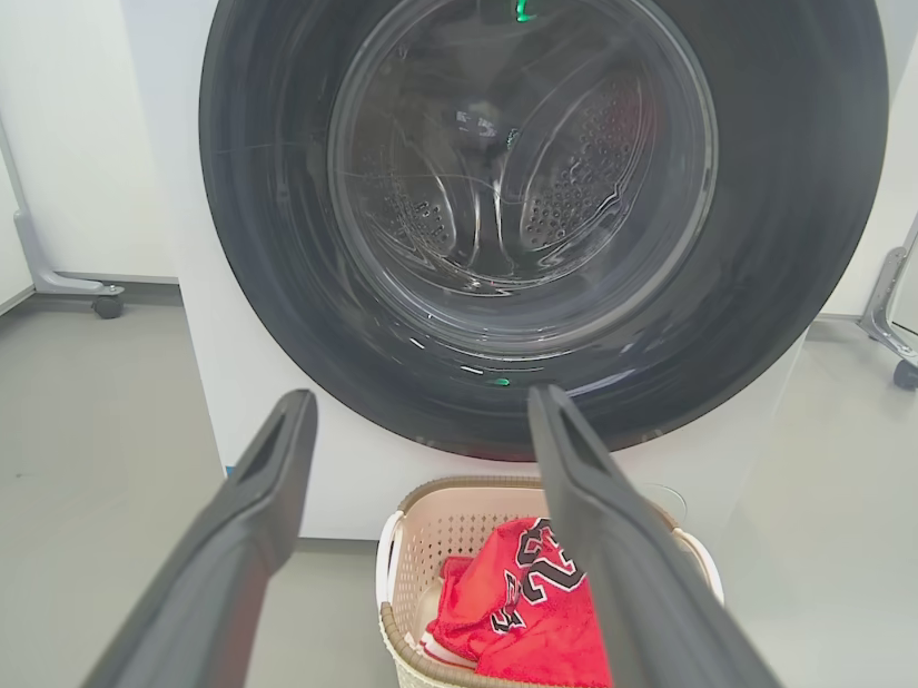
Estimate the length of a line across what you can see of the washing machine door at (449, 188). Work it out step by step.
Actual size ≈ 47.1 cm
Edge pixels: (206, 188), (874, 188)
Apparent size = 874 − 206 = 668 px
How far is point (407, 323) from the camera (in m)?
0.488
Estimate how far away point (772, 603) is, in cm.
67.5
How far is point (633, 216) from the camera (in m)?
0.458
